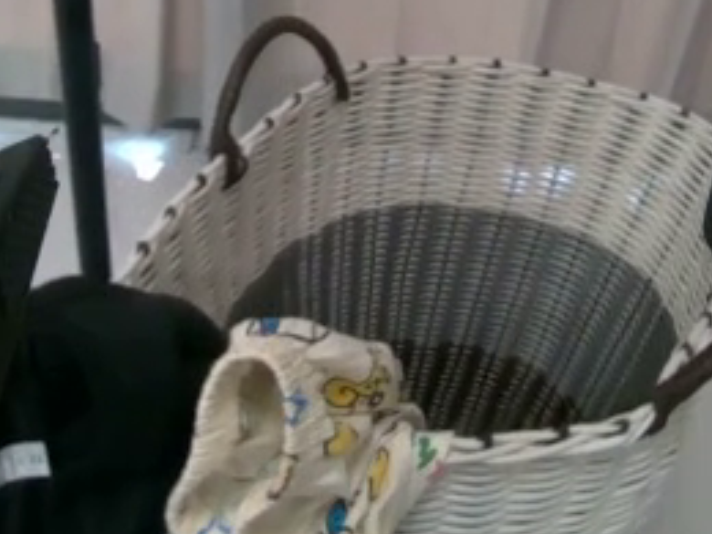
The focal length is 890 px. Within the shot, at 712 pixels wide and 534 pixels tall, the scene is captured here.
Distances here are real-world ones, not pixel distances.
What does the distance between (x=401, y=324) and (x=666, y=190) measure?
26.7cm

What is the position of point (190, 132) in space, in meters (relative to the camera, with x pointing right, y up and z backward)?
(-0.270, 0.217, -1.406)

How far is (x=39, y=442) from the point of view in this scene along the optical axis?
0.385m

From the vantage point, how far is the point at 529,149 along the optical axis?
75.5 centimetres

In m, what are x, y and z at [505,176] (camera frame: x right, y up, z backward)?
(0.127, 0.080, -0.772)

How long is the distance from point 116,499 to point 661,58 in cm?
118.4

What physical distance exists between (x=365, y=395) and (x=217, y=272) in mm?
253

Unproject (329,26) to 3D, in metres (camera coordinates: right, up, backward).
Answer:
(-0.044, 0.372, -1.340)

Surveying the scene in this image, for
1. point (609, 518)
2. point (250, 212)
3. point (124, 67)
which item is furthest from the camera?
point (124, 67)

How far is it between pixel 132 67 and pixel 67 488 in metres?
1.057

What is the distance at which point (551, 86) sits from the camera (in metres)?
0.722

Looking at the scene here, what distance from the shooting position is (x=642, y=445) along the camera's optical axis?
0.446 meters

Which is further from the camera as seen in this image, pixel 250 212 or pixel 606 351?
pixel 606 351

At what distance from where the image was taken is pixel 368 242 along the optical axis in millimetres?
772

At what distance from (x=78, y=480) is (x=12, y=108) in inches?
45.74

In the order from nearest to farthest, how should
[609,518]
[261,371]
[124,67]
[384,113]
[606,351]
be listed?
[261,371]
[609,518]
[384,113]
[606,351]
[124,67]

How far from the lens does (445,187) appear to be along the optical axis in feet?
2.534

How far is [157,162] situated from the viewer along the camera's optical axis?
1.350m

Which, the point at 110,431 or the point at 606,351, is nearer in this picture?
the point at 110,431

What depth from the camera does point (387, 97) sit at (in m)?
0.695

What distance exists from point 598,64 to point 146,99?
0.698 m

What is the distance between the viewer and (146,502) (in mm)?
384

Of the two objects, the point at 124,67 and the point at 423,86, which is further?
the point at 124,67
